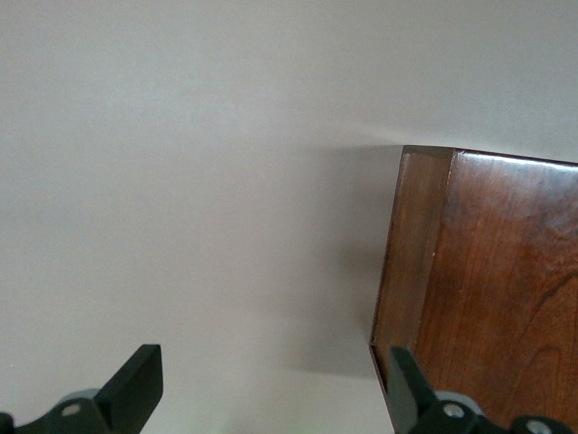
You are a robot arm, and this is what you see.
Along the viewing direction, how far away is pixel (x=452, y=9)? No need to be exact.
55 centimeters
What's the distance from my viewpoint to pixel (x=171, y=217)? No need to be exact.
63 centimeters
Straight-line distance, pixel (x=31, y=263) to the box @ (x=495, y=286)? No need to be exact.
71 centimeters
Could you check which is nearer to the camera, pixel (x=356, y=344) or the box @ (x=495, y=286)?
The box @ (x=495, y=286)
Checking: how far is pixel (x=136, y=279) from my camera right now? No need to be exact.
66 centimeters
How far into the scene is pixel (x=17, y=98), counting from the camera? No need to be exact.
61 centimeters
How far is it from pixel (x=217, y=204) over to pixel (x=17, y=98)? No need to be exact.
35 centimeters
